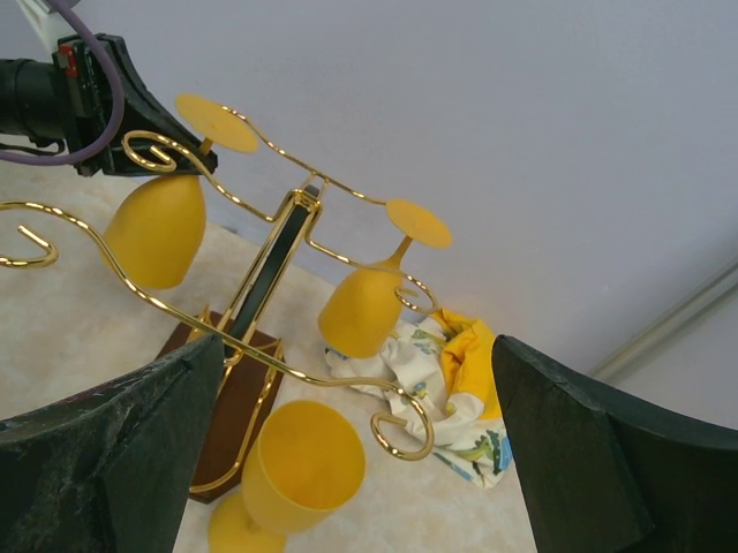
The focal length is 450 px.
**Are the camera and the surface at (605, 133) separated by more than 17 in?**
yes

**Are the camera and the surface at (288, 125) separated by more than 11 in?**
yes

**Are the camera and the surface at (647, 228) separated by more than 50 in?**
no

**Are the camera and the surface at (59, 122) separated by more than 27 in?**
no

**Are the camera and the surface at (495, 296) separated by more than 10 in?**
yes

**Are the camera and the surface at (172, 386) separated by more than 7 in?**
no

